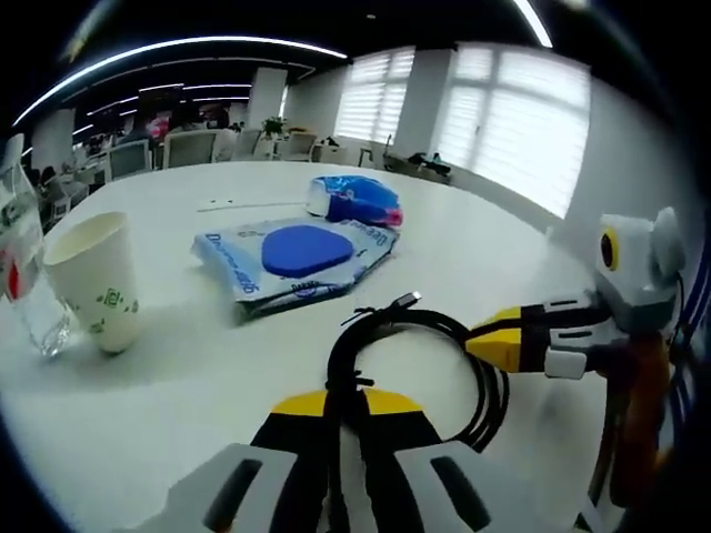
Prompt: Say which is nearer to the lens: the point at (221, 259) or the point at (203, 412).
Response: the point at (203, 412)

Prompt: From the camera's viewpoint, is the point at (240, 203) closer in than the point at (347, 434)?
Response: no

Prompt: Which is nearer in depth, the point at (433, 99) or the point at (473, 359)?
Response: the point at (473, 359)

